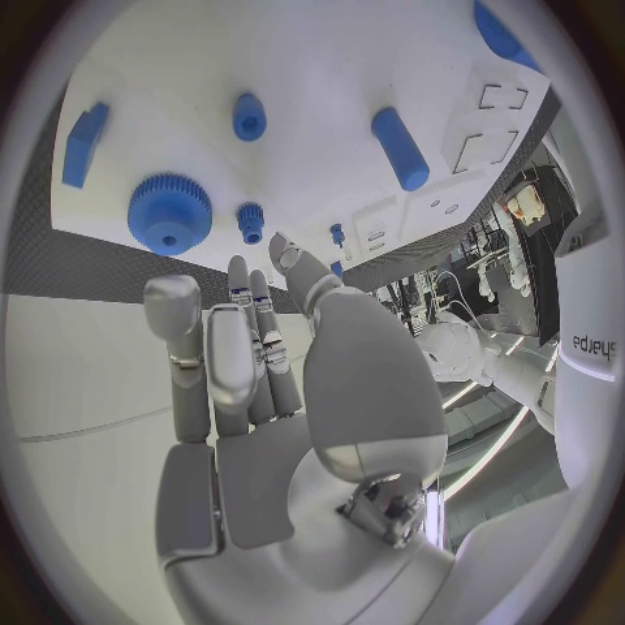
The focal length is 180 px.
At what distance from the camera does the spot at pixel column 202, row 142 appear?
Approximately 6.7 centimetres.
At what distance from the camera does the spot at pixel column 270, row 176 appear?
Approximately 10.6 centimetres.
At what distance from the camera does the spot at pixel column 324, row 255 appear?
Approximately 26.2 centimetres.
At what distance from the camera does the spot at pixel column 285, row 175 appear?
Approximately 10.8 centimetres.
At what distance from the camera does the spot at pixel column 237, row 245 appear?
Approximately 17.1 centimetres.
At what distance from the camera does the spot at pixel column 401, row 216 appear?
Approximately 19.4 centimetres.
